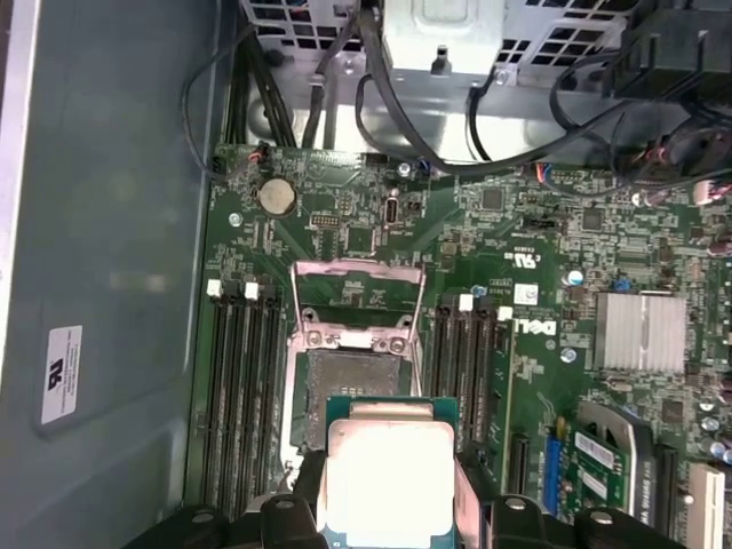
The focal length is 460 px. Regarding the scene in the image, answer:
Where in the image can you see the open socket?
(344,390)

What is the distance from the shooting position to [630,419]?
19.7 centimetres

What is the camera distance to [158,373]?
22.0cm

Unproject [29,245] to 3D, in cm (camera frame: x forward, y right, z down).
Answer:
(13.1, -9.8, -1.0)

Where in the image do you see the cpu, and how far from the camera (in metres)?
(383, 474), 0.151 metres

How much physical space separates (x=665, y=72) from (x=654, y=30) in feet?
0.058

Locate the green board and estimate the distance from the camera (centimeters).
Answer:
(378, 229), 26.2 centimeters

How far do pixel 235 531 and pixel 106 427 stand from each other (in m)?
0.106

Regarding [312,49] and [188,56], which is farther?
[312,49]

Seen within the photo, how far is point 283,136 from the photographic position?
0.907ft

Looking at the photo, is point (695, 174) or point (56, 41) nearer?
point (56, 41)

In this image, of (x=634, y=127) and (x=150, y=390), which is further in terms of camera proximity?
(x=634, y=127)

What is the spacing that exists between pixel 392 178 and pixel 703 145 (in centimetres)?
18.3

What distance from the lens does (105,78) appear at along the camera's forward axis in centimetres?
16.2

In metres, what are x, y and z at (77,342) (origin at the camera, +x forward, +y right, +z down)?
(0.157, -0.100, 0.022)

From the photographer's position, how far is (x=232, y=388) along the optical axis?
10.02 inches

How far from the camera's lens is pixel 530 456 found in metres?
0.255

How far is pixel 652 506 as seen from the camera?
0.616 ft

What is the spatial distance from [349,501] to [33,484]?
3.91 inches

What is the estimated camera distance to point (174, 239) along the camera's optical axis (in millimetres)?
229
